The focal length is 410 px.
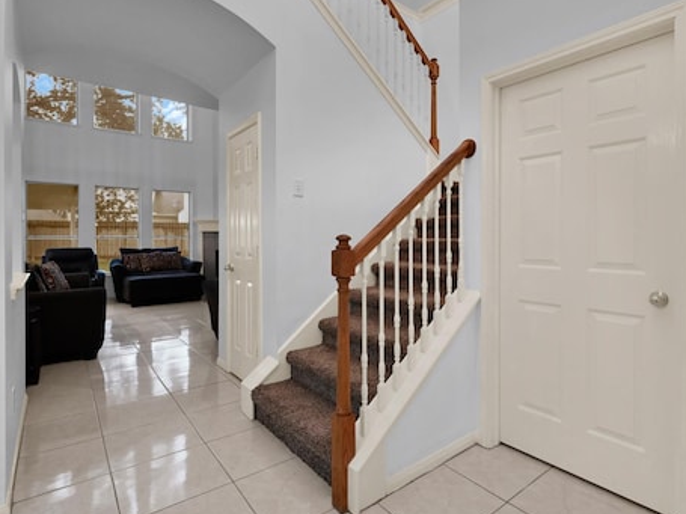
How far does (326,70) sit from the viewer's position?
3193mm

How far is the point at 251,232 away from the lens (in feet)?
10.9

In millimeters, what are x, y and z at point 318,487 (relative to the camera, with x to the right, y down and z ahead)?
(-108, 1102, 2044)

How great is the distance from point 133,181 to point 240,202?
5797mm

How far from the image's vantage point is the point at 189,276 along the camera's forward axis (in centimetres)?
742

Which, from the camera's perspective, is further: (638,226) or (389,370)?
(389,370)

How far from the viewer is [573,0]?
1.82m

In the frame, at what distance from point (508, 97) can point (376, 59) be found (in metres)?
1.88

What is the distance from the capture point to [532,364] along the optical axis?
2151mm

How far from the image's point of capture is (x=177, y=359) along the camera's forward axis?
4.19 m

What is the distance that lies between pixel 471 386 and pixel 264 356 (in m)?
1.53

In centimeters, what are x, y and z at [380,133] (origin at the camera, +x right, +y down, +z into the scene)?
(33, -106, 348)

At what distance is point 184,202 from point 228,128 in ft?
18.5

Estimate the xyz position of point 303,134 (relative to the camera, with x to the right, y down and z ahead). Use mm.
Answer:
(-283, -915, 3061)

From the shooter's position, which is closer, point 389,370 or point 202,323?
point 389,370

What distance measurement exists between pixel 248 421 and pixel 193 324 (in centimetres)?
324

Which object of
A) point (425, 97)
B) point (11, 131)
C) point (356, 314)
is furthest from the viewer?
point (425, 97)

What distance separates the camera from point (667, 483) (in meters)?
1.67

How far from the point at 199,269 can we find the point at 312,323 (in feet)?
17.6

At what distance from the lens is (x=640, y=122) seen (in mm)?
1685

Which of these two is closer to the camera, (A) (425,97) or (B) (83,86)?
(A) (425,97)

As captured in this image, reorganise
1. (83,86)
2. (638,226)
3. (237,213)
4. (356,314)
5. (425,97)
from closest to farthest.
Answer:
(638,226) < (356,314) < (237,213) < (425,97) < (83,86)

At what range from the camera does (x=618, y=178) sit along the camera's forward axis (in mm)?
1767
